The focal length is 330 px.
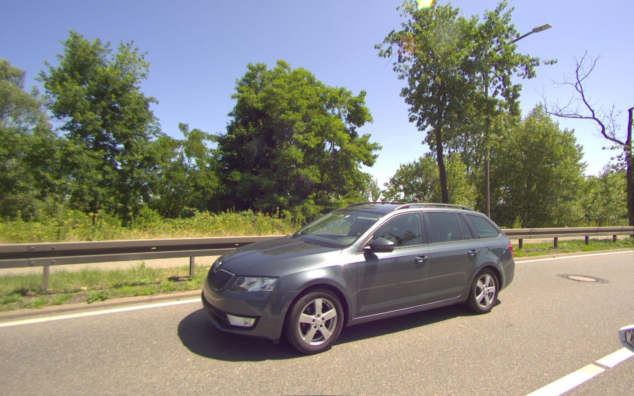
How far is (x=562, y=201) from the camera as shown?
773 inches

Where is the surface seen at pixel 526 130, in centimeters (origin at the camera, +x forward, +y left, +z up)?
(1958, -1246, 402)

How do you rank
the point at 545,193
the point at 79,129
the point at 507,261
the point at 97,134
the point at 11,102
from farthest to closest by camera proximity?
the point at 11,102
the point at 545,193
the point at 97,134
the point at 79,129
the point at 507,261

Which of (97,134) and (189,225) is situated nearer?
(189,225)

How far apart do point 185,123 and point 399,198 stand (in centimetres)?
1817

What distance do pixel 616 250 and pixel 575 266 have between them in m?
4.50

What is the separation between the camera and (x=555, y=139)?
62.9ft

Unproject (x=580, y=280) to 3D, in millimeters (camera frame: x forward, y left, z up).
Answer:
(6394, -5135, -1517)

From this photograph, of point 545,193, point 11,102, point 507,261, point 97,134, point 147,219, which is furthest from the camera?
point 11,102

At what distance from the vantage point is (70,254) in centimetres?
456

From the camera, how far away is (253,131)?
69.8ft

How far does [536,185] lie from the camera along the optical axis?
65.2ft

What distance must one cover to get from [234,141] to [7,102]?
15.1 metres

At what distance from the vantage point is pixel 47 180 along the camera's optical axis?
45.4 feet

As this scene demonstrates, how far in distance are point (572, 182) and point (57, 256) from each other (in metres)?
24.4

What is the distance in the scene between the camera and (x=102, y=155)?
54.1 feet

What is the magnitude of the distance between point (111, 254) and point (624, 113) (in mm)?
21338

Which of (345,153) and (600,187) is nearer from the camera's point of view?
(345,153)

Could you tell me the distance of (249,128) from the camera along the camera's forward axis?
848 inches

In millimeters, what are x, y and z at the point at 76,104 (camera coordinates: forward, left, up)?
(15426, 11527, 4396)

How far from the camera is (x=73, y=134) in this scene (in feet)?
56.4

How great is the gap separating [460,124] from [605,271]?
4.76 m

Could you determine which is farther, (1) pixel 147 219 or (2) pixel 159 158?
(2) pixel 159 158
